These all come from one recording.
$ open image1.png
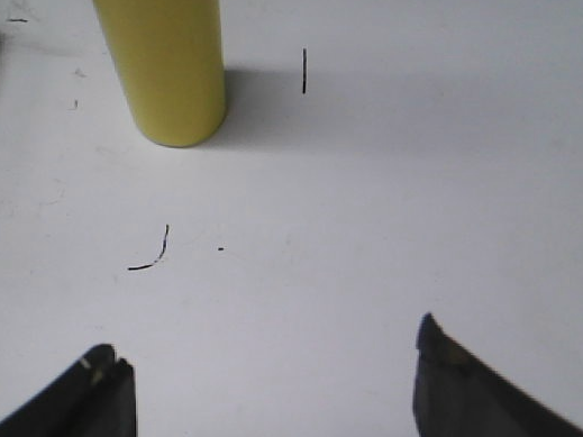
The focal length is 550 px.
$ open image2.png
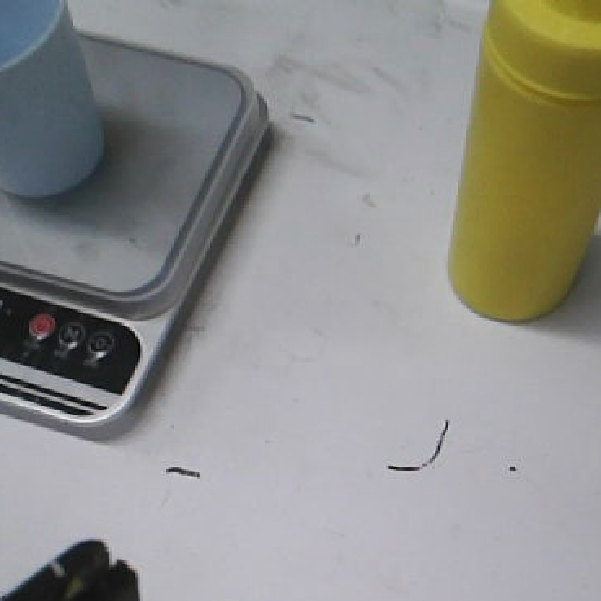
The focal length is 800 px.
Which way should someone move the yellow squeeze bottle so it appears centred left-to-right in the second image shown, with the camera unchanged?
Left.
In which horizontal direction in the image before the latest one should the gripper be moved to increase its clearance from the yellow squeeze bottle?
Right.
